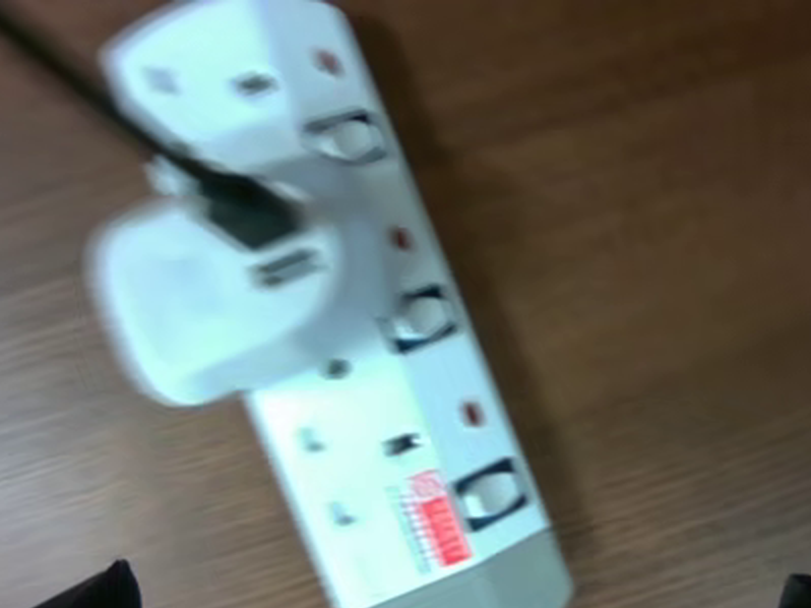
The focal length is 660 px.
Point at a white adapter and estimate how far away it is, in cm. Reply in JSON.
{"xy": [312, 322], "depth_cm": 15.3}
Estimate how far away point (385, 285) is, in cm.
16.3
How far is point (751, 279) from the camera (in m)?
0.210
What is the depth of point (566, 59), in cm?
20.7
